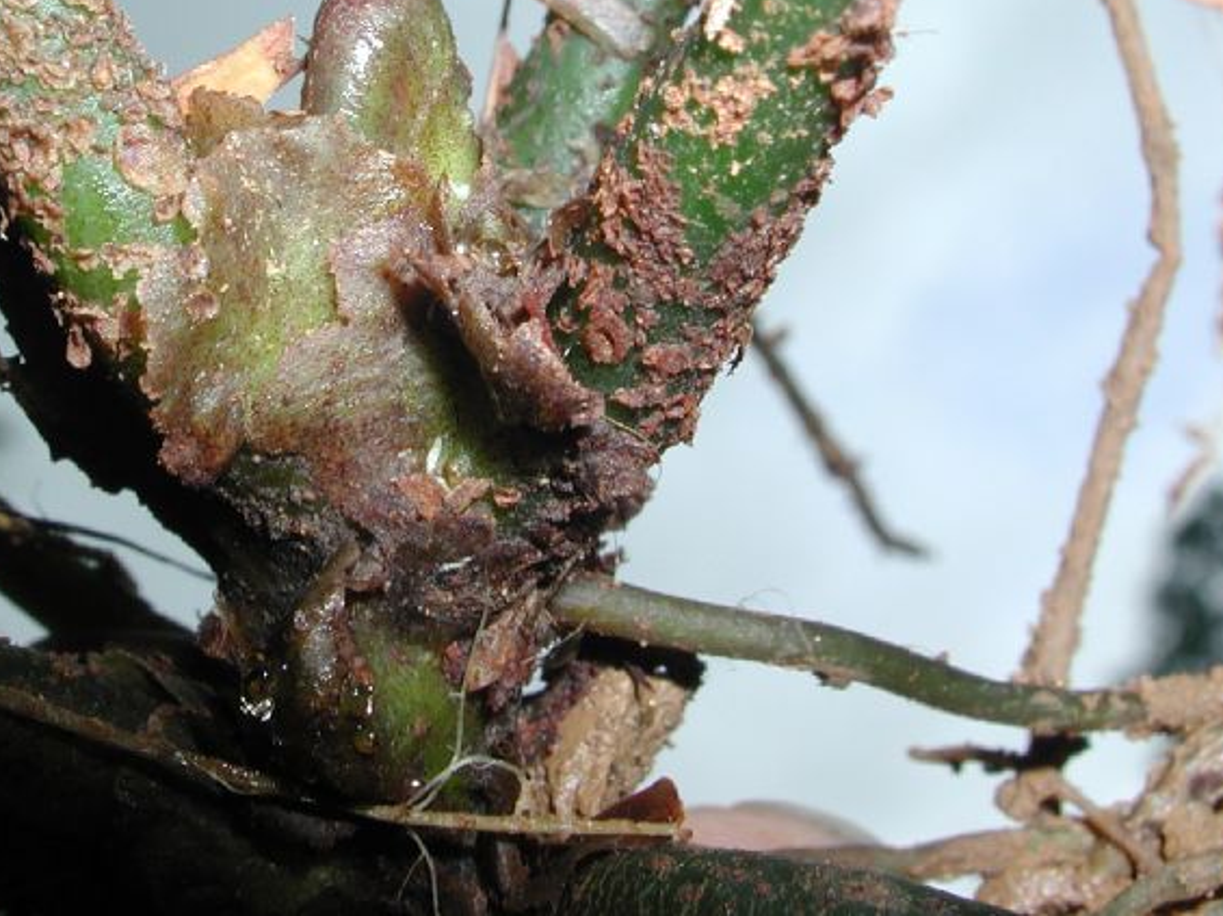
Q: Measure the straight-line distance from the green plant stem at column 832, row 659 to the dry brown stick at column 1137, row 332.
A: About 4.1 centimeters.
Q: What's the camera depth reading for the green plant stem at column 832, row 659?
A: About 12.6 centimeters.
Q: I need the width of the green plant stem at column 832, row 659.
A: About 0.3 centimeters.
